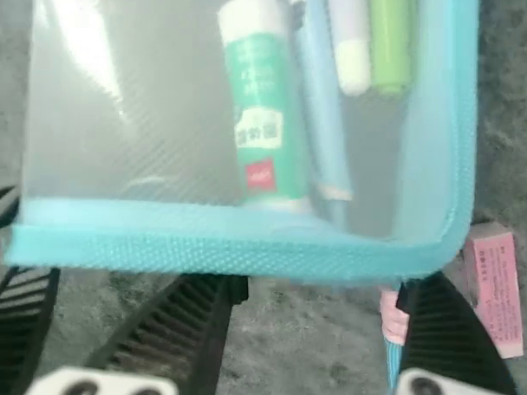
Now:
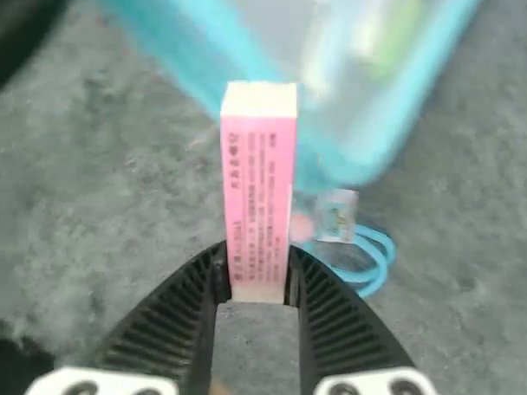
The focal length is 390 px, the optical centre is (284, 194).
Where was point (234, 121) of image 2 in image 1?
moved
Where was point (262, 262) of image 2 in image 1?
moved
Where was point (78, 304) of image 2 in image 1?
out of view
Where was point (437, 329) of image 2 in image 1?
out of view
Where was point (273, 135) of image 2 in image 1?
moved
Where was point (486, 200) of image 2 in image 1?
out of view
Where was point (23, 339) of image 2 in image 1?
out of view
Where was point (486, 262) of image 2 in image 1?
out of view
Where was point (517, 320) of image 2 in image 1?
out of view
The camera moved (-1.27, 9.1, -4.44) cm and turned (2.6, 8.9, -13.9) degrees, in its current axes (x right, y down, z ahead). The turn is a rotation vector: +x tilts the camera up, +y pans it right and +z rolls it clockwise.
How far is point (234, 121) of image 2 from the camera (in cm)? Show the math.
Same point in image 1: it moved, so can't triangulate
Depth by eye ~ 8.2 cm
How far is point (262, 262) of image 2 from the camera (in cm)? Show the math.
Same point in image 1: it moved, so can't triangulate
Depth by eye ~ 11.0 cm
